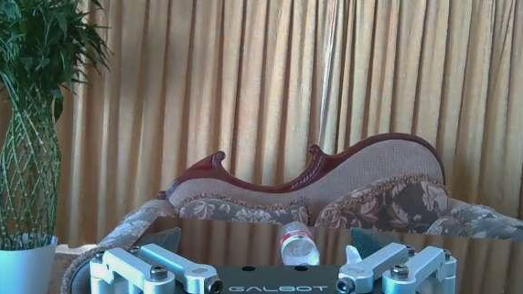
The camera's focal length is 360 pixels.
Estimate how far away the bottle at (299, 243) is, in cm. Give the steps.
Physical span ≈ 6.2 cm
Opposite edges: (281, 243), (314, 243)
Apparent span = 314 - 281 = 33 px
Depth = focal length · physical span / apparent span = 360 · 6.2 / 33 = 67.6 cm
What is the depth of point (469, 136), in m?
2.720
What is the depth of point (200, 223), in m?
0.911
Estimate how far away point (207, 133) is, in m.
2.634
